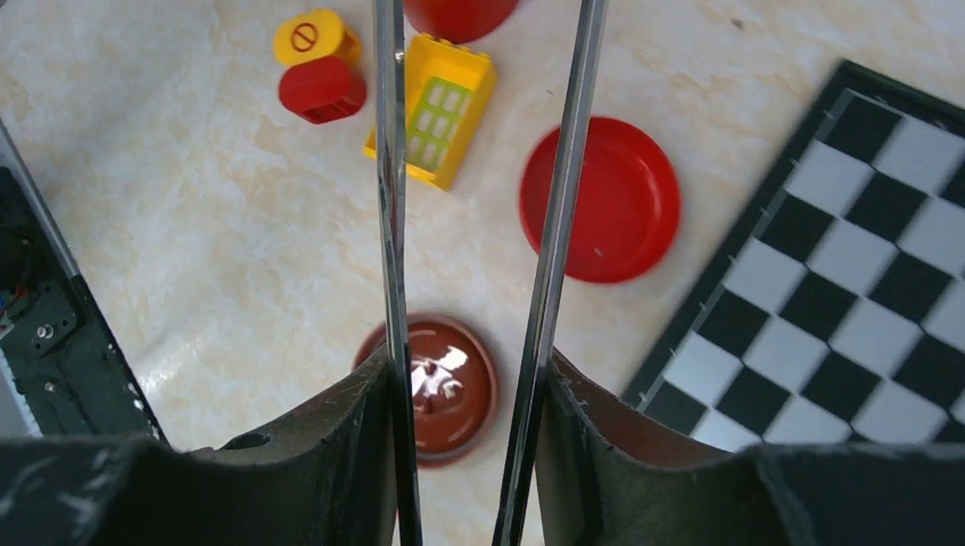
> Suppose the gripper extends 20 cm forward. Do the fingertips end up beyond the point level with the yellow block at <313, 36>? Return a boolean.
false
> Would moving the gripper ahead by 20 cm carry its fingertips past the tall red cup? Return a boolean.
false
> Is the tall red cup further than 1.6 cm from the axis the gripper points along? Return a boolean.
true
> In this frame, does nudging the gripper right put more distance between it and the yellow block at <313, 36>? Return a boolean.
true
